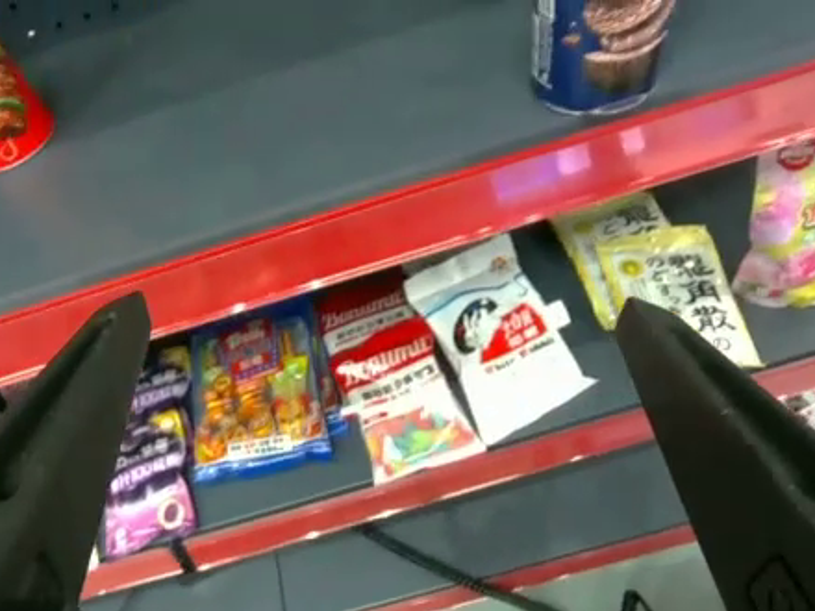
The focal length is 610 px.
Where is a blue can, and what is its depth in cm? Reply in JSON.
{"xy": [595, 36], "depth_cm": 28.4}
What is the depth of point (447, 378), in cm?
69.8
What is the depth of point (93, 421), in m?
0.098
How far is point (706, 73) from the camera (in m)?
0.311
